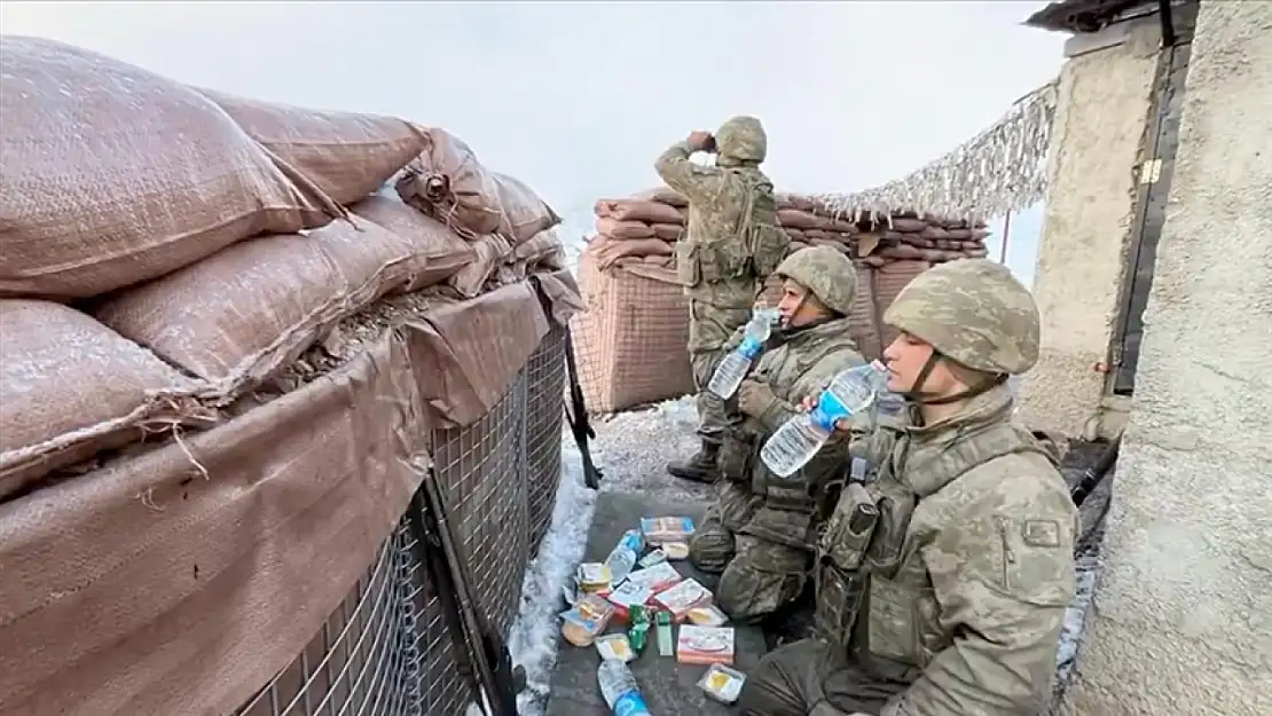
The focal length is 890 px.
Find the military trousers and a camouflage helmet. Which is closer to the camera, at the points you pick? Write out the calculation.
Military trousers: at (709, 358), depth ≈ 394.7 cm
Camouflage helmet: at (971, 315), depth ≈ 169.3 cm
Compare the depths: 169.3 < 394.7
Answer: camouflage helmet
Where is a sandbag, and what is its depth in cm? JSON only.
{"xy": [261, 299], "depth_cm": 119.9}
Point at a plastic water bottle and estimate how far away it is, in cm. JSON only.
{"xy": [823, 418], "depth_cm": 191.9}
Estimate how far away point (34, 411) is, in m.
0.900
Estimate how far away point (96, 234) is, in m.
1.021
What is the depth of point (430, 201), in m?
1.930
